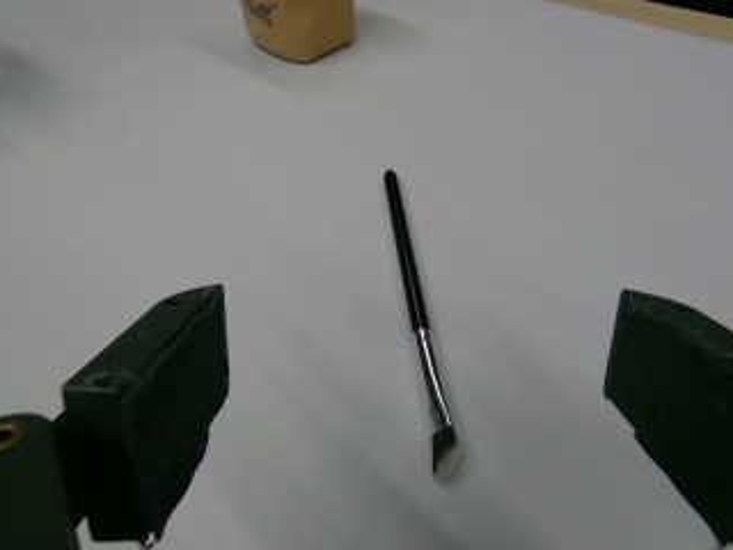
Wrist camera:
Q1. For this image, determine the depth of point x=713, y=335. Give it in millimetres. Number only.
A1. 76

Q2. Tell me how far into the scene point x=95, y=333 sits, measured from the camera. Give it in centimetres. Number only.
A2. 20.9

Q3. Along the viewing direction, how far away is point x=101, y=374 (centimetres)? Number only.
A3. 6.7

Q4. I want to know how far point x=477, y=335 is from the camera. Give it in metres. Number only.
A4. 0.190

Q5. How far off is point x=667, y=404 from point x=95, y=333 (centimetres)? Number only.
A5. 20.8

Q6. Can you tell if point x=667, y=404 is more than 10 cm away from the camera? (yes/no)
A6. No.

